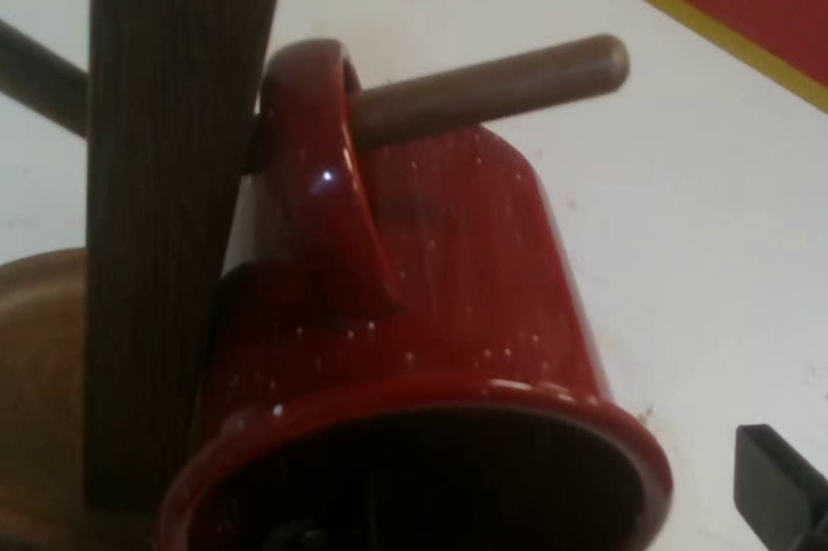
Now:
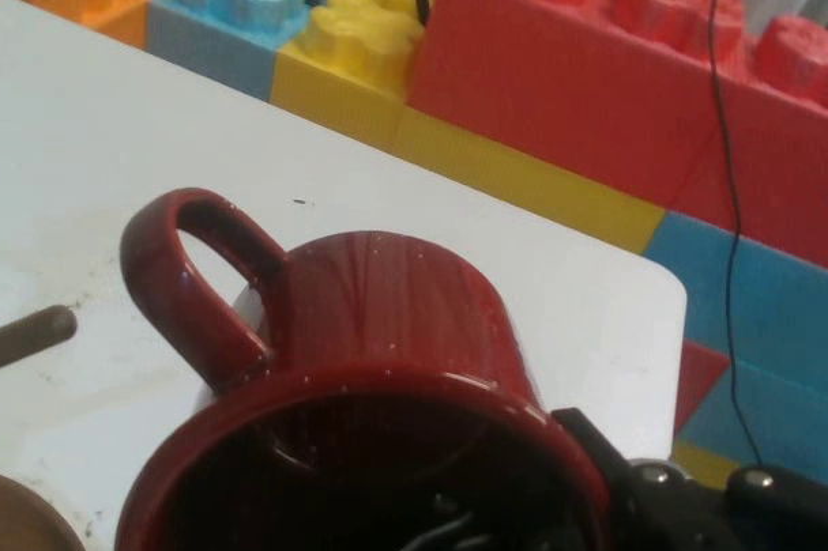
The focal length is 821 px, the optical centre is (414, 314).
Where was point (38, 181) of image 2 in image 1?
out of view
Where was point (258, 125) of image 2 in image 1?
out of view
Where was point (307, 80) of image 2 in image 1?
out of view
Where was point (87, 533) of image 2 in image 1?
hidden
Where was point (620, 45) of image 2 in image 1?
out of view
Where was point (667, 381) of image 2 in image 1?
out of view
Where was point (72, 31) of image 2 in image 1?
out of view
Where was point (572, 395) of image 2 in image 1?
out of view
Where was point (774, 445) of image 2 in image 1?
out of view
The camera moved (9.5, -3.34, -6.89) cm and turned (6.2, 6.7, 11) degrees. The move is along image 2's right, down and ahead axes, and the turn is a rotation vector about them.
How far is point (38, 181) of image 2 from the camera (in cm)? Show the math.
In image 1: out of view, so can't triangulate
Depth ≈ 49.9 cm
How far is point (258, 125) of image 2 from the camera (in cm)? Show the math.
In image 1: out of view, so can't triangulate
Depth ≈ 60.7 cm
